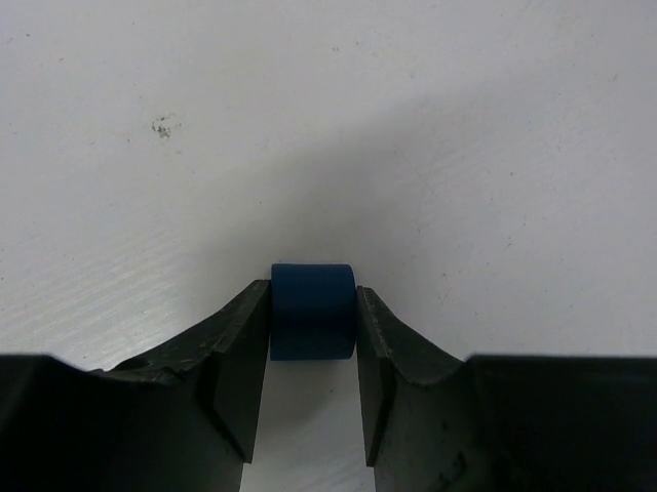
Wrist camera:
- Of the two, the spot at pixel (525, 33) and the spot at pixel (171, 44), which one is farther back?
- the spot at pixel (525, 33)
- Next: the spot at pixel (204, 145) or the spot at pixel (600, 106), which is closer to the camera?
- the spot at pixel (204, 145)
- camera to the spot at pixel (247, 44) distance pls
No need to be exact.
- 16cm
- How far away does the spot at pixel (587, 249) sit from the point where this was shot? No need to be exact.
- 18cm
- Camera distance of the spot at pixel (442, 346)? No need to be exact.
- 16cm
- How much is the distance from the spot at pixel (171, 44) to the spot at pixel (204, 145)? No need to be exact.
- 4cm
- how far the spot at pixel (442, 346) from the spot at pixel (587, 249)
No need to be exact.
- 8cm
